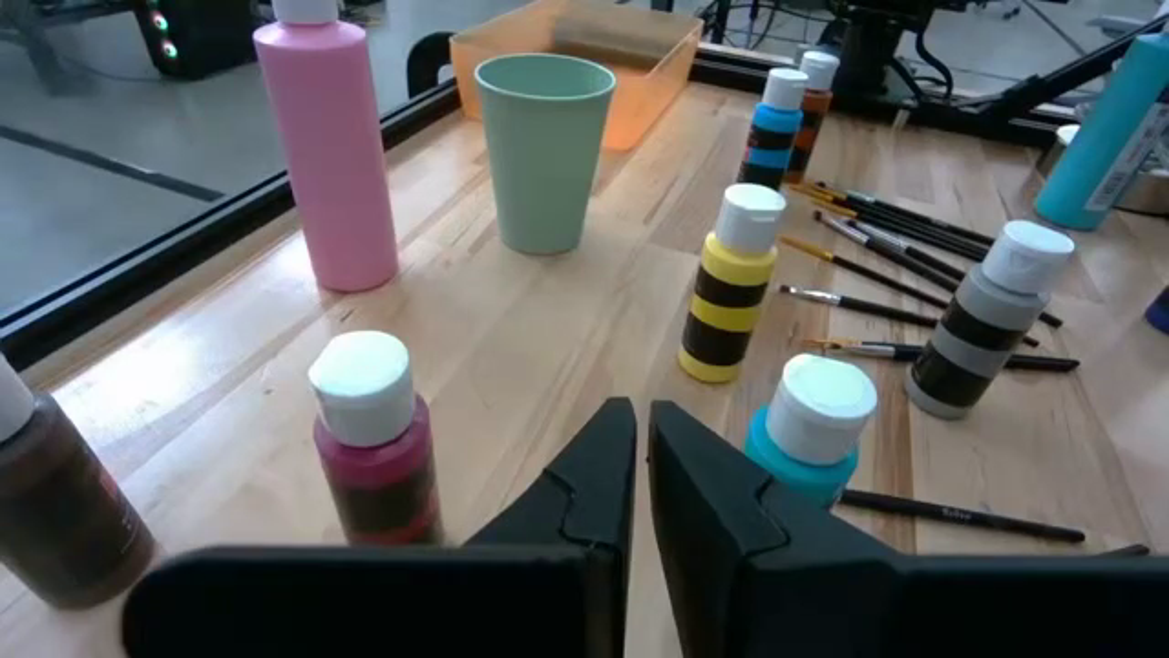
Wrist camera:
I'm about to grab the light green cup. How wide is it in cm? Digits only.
6.6

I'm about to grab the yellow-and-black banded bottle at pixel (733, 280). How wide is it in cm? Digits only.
3.2

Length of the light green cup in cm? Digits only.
12.6

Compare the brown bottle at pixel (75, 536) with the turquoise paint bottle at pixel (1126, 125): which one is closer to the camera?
brown bottle

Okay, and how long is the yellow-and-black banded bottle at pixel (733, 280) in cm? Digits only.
10.1

